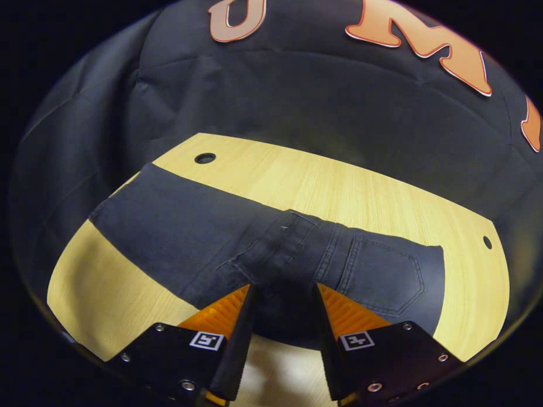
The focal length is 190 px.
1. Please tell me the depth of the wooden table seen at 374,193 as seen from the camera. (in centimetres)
That's 37.2 cm.
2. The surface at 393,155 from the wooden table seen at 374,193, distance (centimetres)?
Estimated: 12.9 cm.
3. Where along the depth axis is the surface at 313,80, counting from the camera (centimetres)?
Depth: 32.3 cm.
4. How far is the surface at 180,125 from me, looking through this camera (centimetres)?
Approximately 59.6 cm.
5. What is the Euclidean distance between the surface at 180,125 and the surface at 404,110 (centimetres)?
Around 71.2 cm, point to point.
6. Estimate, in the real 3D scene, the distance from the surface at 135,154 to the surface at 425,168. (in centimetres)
That's roughly 112.1 cm.
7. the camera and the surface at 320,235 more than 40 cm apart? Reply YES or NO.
NO.
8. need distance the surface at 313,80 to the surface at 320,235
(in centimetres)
Straight line: 36.7 cm.
